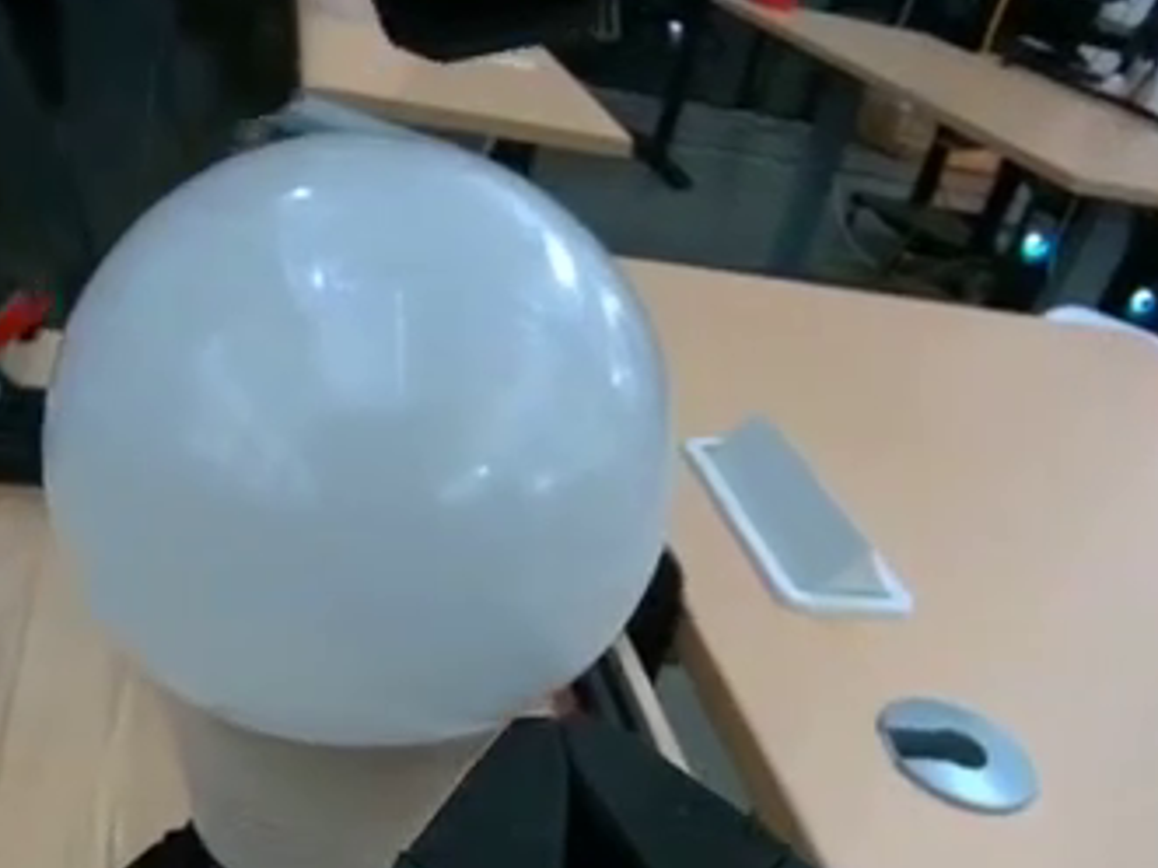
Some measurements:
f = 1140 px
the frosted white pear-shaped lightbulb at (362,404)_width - 5.3 centimetres
